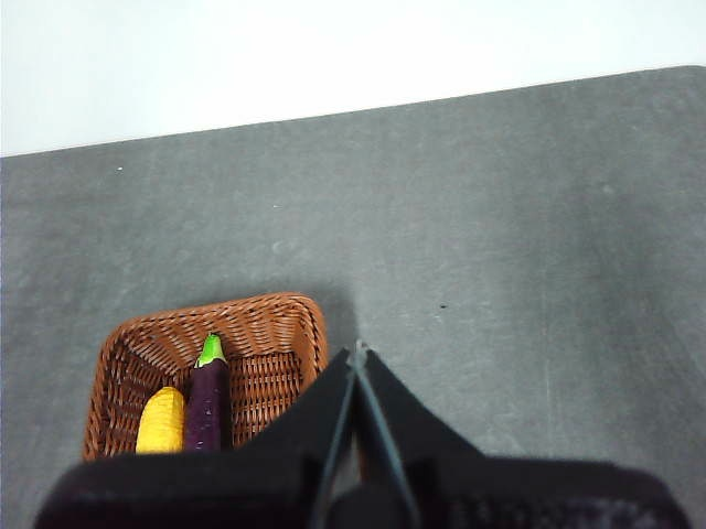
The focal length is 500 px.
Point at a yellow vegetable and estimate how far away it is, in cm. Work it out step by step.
Pixel: (161, 419)
Endpoints: (140, 419), (183, 421)
Size in the image = √((183 − 140)² + (421 − 419)²) = 43 px
Physical size ≈ 3.5 cm
Distance from the camera = focal length × physical size / size in the image = 500 × 3.5 / 43 = 40.7 cm
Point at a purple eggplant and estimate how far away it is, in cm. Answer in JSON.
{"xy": [207, 400], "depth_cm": 40.8}
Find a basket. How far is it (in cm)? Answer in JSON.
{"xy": [270, 332], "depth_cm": 44.9}
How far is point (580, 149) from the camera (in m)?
0.55
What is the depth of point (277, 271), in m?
0.52
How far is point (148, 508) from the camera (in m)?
0.05
